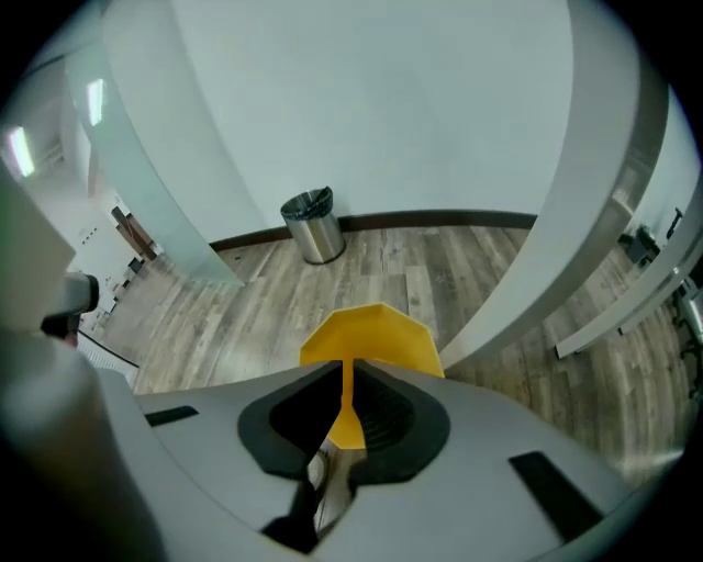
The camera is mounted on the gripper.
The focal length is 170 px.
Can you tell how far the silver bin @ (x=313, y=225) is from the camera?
26.1 inches.

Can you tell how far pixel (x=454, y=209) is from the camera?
29.4 inches.

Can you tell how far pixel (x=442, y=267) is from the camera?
25.9 inches.

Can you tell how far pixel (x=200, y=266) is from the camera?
31.7 inches.

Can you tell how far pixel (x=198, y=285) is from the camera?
37.9 inches.

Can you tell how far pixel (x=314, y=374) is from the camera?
3.3 inches.

